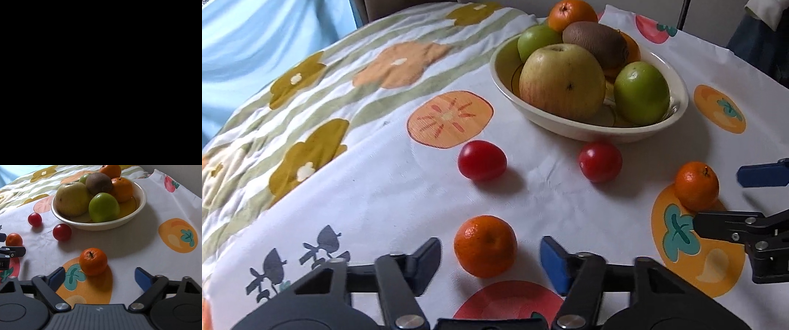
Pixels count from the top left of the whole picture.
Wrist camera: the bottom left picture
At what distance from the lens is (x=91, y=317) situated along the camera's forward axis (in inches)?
2.05

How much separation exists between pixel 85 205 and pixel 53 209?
0.208 feet

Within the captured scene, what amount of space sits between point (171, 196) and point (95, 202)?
21.8 cm

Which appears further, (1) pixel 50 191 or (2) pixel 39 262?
(1) pixel 50 191

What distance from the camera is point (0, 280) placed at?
0.178 meters

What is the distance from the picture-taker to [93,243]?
215 millimetres

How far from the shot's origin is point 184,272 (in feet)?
0.546

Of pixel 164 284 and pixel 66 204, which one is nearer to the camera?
pixel 164 284

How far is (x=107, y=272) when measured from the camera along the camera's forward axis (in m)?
0.182

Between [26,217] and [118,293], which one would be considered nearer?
[118,293]

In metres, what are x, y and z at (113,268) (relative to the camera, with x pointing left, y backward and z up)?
(-0.018, -0.185, -0.031)

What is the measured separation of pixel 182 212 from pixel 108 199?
0.595 feet

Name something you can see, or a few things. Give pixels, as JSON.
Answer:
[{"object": "bowl", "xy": [140, 201]}]

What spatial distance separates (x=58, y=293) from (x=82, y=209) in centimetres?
15.1

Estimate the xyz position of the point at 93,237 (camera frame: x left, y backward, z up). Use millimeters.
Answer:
(13, -222, 18)

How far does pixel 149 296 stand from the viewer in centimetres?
6.8

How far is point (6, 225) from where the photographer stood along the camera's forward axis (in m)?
0.274

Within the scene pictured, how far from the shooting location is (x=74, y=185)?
0.710 ft
